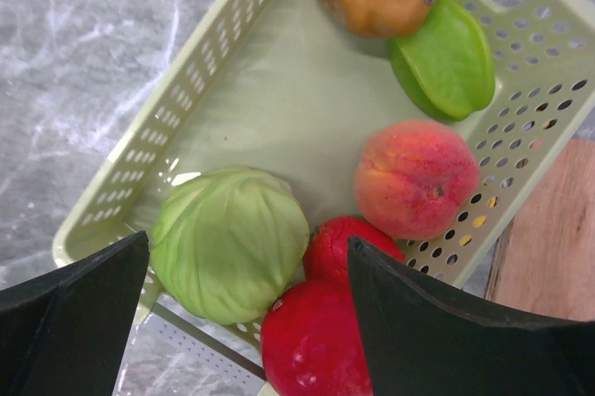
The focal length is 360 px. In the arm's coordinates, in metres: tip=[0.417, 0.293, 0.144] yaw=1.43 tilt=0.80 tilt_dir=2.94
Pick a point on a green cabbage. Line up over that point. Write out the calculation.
Green cabbage: pixel (229, 238)
Spot straight below the gripper: (243, 225)
Error right in the image ≈ -0.008 m
Error up in the image ≈ -0.007 m
Image right, in the arm's axes = (cos(yaw), sin(yaw)) = (cos(1.43), sin(1.43)) = (0.140, 0.990)
Image up, in the arm's axes = (-sin(yaw), cos(yaw)) = (-0.990, 0.140)
Move = error right × image right + error up × image up = -0.008 × (0.140, 0.990) + (-0.007) × (-0.990, 0.140) = (0.006, -0.009) m
New position = tip + move = (0.417, 0.293) + (0.006, -0.009) = (0.423, 0.284) m
Length of the move = √(0.006² + (-0.009)²) = 0.011 m
Lined up to begin with (within 0.02 m)? 0.011 < 0.02, so yes
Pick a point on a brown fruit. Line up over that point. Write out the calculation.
Brown fruit: pixel (374, 18)
Spot straight below the gripper: (243, 225)
Error right in the image ≈ 0.079 m
Error up in the image ≈ 0.120 m
Image right, in the arm's axes = (cos(yaw), sin(yaw)) = (cos(1.43), sin(1.43)) = (0.140, 0.990)
Image up, in the arm's axes = (-sin(yaw), cos(yaw)) = (-0.990, 0.140)
Move = error right × image right + error up × image up = 0.079 × (0.140, 0.990) + 0.120 × (-0.990, 0.140) = (-0.108, 0.095) m
New position = tip + move = (0.417, 0.293) + (-0.108, 0.095) = (0.309, 0.388) m
Length of the move = √((-0.108)² + 0.095²) = 0.144 m
Lined up to begin with (within 0.02 m)? 0.144 ≥ 0.02, so no
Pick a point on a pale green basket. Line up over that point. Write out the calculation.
Pale green basket: pixel (274, 95)
Spot straight below the gripper: (243, 225)
Error right in the image ≈ 0.025 m
Error up in the image ≈ 0.085 m
Image right, in the arm's axes = (cos(yaw), sin(yaw)) = (cos(1.43), sin(1.43)) = (0.140, 0.990)
Image up, in the arm's axes = (-sin(yaw), cos(yaw)) = (-0.990, 0.140)
Move = error right × image right + error up × image up = 0.025 × (0.140, 0.990) + 0.085 × (-0.990, 0.140) = (-0.081, 0.037) m
New position = tip + move = (0.417, 0.293) + (-0.081, 0.037) = (0.336, 0.330) m
Length of the move = √((-0.081)² + 0.037²) = 0.089 m
Lined up to begin with (within 0.02 m)? 0.089 ≥ 0.02, so no
